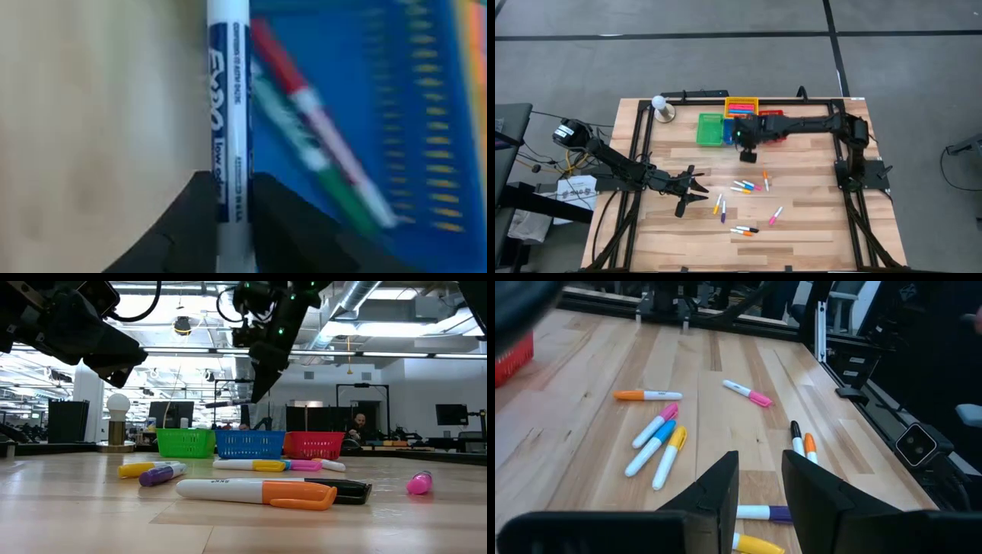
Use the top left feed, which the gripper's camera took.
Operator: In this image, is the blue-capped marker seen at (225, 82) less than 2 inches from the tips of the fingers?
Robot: yes
